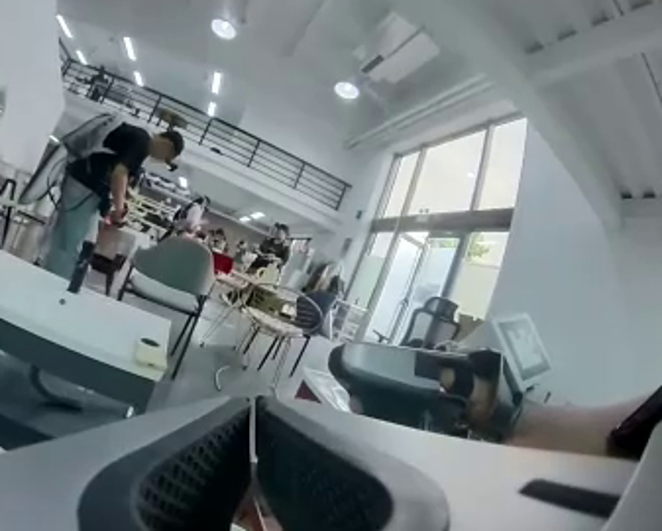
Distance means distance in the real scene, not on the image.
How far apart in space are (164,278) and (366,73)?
5242 millimetres

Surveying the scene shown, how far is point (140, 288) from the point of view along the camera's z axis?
4.574ft

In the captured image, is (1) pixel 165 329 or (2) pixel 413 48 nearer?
(1) pixel 165 329

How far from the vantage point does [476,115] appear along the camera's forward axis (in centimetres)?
472.2

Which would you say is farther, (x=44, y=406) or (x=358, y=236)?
(x=358, y=236)

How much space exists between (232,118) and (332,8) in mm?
3116

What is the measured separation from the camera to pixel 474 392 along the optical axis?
0.231m

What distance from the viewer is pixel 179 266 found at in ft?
4.446

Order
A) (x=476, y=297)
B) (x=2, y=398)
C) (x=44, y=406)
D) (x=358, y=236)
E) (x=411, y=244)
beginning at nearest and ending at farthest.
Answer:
(x=2, y=398)
(x=44, y=406)
(x=476, y=297)
(x=411, y=244)
(x=358, y=236)

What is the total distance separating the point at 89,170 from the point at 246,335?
208.1 cm

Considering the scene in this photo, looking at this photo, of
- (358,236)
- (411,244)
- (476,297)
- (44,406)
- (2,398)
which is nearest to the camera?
(2,398)

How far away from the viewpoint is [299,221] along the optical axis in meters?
6.712

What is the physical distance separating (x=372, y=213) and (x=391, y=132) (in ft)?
5.757

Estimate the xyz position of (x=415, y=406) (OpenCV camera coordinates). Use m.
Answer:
(0.067, 0.105, 0.220)

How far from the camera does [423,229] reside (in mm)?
5341

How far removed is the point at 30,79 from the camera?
1.995 meters

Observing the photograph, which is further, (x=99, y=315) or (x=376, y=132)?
(x=376, y=132)

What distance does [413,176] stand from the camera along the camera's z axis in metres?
5.931

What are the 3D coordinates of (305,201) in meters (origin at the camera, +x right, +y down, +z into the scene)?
(-0.544, -1.430, 6.565)

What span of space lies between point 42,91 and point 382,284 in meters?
6.319

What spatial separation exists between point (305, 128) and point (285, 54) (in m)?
1.778

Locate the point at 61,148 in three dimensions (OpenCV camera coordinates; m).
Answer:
(-1.482, -0.674, 1.161)

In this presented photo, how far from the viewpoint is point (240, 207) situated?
611.7cm
